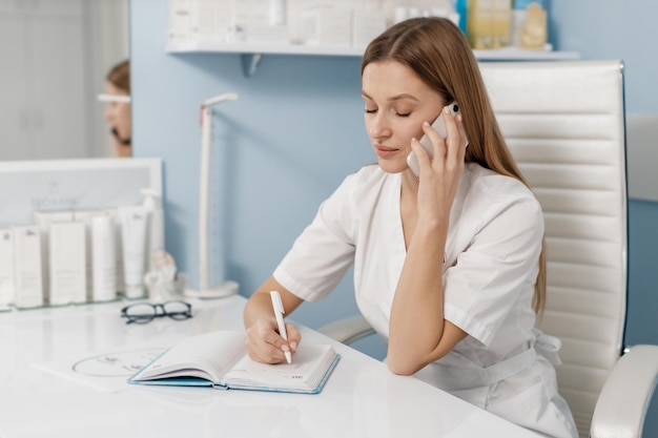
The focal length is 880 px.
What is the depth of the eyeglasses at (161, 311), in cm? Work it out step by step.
Endpoints: (120, 313), (191, 311)
Actual span ≈ 15.4 cm
Span in pixels = √((191 - 120)² + (313 - 311)²) = 71 px
Distance = focal length · actual span / span in pixels = 880 · 15.4 / 71 = 190.9 cm
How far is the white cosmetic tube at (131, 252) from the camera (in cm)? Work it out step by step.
Endpoints: (133, 206), (133, 298)
Actual span ≈ 21.7 cm
Span in pixels = 298 - 206 = 92 px
Distance = focal length · actual span / span in pixels = 880 · 21.7 / 92 = 207.6 cm
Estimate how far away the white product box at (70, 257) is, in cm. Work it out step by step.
Endpoints: (67, 221), (67, 304)
Actual span ≈ 18.8 cm
Span in pixels = 304 - 221 = 83 px
Distance = focal length · actual span / span in pixels = 880 · 18.8 / 83 = 199.3 cm
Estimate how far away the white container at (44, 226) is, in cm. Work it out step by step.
Endpoints: (47, 211), (47, 300)
Actual span ≈ 20.7 cm
Span in pixels = 300 - 211 = 89 px
Distance = focal length · actual span / span in pixels = 880 · 20.7 / 89 = 204.7 cm
